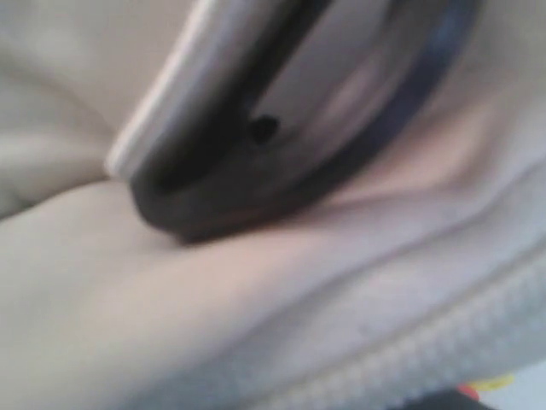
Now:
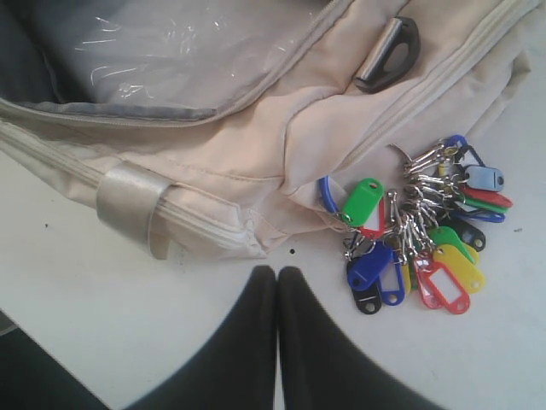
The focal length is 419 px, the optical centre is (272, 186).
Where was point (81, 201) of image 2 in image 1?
out of view
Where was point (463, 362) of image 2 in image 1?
out of view
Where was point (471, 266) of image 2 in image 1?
out of view
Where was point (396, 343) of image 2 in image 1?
out of view
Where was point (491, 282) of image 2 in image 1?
out of view
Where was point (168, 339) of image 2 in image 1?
out of view
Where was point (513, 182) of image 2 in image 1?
out of view
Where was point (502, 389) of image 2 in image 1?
out of view
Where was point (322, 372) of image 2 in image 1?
on the gripper
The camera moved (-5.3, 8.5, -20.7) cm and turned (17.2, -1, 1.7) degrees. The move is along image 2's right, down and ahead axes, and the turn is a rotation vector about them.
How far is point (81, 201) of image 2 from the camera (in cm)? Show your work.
In image 1: out of view, so can't triangulate
Depth by eye ≈ 28.5 cm
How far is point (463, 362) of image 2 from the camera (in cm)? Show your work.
In image 1: out of view, so can't triangulate
Depth by eye ≈ 34.1 cm
